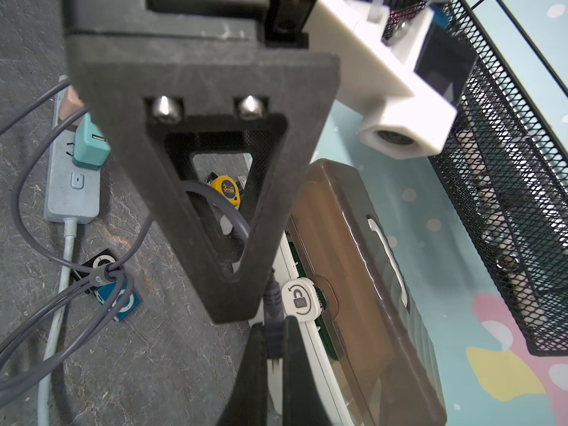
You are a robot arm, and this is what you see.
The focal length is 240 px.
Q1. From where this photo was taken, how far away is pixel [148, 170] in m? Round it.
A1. 0.06 meters

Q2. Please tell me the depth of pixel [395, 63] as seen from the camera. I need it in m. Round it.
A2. 0.10 meters

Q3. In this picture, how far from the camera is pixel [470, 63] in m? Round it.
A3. 0.11 meters

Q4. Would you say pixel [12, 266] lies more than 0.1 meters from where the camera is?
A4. yes

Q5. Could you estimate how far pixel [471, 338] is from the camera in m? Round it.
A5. 0.40 meters

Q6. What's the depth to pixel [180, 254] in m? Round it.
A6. 0.07 meters

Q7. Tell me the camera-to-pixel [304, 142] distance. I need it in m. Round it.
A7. 0.06 meters

